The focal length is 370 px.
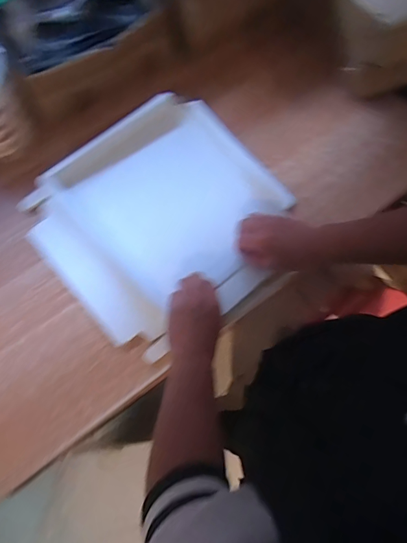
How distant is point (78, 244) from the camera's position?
0.538 meters

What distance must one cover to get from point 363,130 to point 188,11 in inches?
14.04

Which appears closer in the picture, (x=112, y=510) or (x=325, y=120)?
(x=325, y=120)

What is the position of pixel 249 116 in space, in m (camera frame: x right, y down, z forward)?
(0.082, -0.274, 0.649)

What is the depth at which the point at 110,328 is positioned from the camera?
540mm

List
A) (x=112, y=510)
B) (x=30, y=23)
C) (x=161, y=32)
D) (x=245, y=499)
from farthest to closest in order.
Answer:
(x=112, y=510) → (x=161, y=32) → (x=30, y=23) → (x=245, y=499)

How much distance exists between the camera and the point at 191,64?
634mm

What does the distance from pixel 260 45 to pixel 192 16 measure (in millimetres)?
135

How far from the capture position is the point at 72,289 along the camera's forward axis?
54.6 cm

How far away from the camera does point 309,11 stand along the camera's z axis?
663mm

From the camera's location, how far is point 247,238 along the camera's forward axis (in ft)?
1.760

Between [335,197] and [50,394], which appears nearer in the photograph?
[50,394]

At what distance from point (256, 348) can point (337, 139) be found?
2.828ft

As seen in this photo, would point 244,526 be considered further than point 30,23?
No

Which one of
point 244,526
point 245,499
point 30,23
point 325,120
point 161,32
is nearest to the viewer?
point 244,526

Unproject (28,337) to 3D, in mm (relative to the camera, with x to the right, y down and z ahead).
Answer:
(-258, 97, 541)

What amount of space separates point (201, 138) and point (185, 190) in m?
0.085

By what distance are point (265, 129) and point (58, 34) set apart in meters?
0.354

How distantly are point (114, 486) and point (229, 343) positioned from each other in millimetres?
692

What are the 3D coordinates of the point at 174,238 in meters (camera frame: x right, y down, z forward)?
(-0.046, -0.053, 0.577)

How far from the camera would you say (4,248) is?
0.570 metres

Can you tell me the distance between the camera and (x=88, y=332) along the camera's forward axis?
0.545 metres

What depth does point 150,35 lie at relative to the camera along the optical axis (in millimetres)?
597
